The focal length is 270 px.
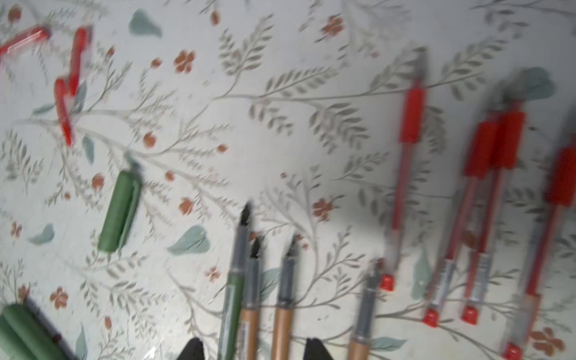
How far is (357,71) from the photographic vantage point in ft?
0.619

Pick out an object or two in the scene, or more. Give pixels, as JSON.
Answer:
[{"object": "red-gripped clear pens", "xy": [510, 139]}]

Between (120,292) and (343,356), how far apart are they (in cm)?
16.4

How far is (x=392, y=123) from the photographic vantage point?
18.3 centimetres

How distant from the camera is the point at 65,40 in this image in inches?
8.43

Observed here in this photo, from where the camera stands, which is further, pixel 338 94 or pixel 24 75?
pixel 24 75

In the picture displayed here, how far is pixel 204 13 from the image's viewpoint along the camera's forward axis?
0.204 meters

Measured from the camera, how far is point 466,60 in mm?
183

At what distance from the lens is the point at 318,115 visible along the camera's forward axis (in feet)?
0.617

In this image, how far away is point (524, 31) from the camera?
0.595 ft

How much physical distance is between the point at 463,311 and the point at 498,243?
0.137 ft

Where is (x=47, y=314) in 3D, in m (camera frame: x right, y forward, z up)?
(-0.194, 0.192, -0.101)

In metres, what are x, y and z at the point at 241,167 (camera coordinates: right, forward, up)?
(-0.034, 0.190, 0.008)

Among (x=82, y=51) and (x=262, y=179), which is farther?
(x=82, y=51)

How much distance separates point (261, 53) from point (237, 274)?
0.470ft

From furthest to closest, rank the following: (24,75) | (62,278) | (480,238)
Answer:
(24,75), (62,278), (480,238)

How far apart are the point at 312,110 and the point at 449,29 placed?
3.65 inches

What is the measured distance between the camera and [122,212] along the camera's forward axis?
0.185m
